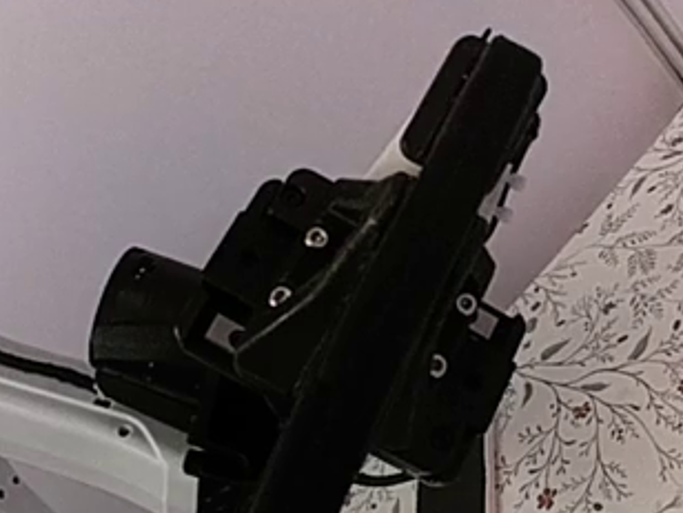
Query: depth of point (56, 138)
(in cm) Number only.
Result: 66.4
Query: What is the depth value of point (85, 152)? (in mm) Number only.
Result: 673
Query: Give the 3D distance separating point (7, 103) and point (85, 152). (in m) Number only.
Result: 0.088
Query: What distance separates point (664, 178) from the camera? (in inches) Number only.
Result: 26.4
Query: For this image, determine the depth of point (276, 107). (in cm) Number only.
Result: 70.9
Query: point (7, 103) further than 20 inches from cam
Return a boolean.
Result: True
